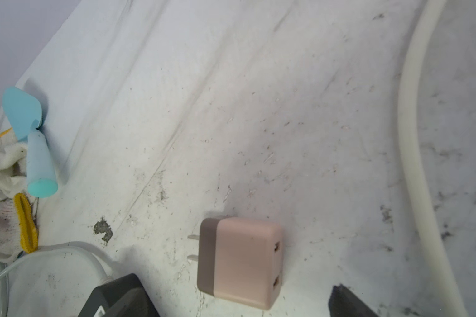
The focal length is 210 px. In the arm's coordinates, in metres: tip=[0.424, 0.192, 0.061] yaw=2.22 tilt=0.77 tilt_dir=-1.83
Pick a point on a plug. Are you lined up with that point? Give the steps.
Plug: pixel (240, 257)
Going straight down, the gripper lands at: (250, 284)
Error right in the picture ≈ -0.006 m
Error up in the picture ≈ 0.012 m
Picture right, in the arm's axes = (cos(yaw), sin(yaw)) = (cos(2.22), sin(2.22)) = (-0.605, 0.797)
Picture up, in the arm's axes = (-sin(yaw), cos(yaw)) = (-0.797, -0.605)
Move = error right · picture right + error up · picture up = -0.006 · (-0.605, 0.797) + 0.012 · (-0.797, -0.605) = (-0.006, -0.012) m
Goal = tip + move = (0.424, 0.192) + (-0.006, -0.012) = (0.418, 0.180) m
Length of the move = √((-0.006)² + (-0.012)²) = 0.013 m
Lined up (within 0.02 m)? 0.013 < 0.02, so yes
